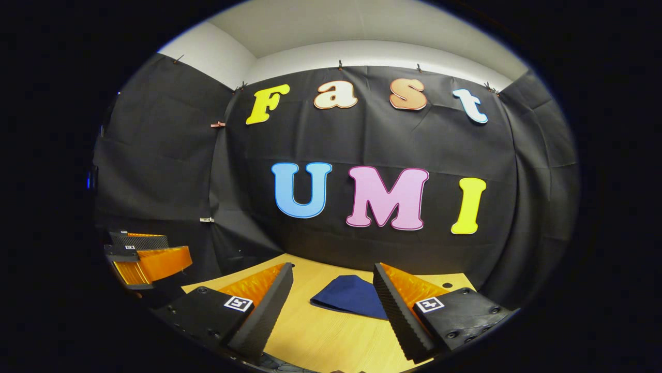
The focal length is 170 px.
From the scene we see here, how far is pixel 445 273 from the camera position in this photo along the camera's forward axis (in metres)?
0.641

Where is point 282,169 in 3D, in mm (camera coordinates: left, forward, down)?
(283, 898, -136)

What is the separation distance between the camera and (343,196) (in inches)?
31.76

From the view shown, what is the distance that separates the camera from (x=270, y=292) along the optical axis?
0.084m

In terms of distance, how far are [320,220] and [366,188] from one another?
0.993 feet

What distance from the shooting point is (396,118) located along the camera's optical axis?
2.387ft

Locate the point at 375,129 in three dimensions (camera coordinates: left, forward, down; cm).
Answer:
(-21.4, 76.0, -34.3)

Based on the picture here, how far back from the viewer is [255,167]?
0.955 m

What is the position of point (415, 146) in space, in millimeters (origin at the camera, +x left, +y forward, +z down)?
(-398, 699, -236)

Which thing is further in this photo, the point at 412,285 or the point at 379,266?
the point at 379,266

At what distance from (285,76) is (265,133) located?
567 mm

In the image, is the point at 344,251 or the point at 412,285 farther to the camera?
the point at 344,251

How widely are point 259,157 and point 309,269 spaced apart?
0.795 meters

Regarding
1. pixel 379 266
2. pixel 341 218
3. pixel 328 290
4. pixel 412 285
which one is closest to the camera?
pixel 412 285

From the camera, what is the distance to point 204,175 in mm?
982

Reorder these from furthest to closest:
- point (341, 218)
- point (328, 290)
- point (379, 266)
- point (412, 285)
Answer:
point (341, 218) > point (328, 290) > point (379, 266) > point (412, 285)

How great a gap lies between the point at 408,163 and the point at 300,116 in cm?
66.3

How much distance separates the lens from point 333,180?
82.3 centimetres

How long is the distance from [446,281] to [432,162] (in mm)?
706

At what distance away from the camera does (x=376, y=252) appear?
2.494ft

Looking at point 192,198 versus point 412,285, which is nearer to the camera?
point 412,285

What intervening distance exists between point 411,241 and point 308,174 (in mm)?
647

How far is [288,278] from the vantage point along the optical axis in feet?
0.396
